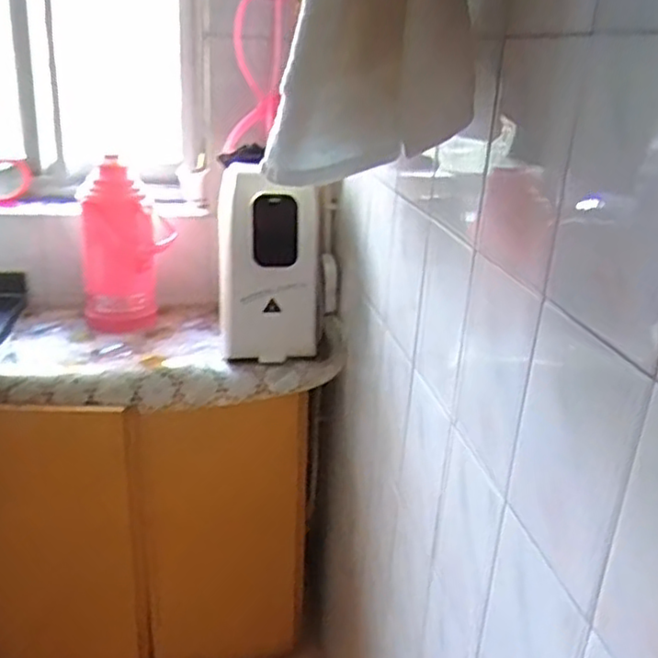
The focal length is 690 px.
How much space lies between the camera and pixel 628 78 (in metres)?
0.441

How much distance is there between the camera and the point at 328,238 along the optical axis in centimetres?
134.3

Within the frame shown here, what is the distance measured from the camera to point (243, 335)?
4.254 feet

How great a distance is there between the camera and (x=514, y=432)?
0.608 m

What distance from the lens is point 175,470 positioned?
134.2 cm

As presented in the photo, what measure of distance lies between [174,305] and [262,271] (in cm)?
46.4

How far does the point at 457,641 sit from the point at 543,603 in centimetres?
22.0

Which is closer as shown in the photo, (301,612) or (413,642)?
(413,642)

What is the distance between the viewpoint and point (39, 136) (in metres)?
1.582

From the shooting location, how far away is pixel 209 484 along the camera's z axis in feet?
4.495

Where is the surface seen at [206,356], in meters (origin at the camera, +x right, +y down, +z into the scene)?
(-0.245, 0.054, 1.384)

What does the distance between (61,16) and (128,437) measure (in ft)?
3.067

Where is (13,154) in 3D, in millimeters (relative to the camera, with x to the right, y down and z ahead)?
(-734, -405, 1612)

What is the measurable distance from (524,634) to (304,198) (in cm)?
77.6

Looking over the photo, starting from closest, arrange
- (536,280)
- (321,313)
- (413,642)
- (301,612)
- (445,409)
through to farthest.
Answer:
1. (536,280)
2. (445,409)
3. (413,642)
4. (321,313)
5. (301,612)

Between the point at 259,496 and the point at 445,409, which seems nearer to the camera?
the point at 445,409

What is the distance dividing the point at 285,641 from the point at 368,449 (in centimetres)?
62.6

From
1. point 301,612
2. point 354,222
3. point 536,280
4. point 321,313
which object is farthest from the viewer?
point 301,612

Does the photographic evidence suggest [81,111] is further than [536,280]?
Yes

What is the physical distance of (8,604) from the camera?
138.1 cm

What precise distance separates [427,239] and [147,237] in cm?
76.2

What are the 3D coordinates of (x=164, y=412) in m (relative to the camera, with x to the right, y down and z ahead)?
(-0.302, 0.153, 1.276)

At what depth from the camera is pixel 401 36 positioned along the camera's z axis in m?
0.607
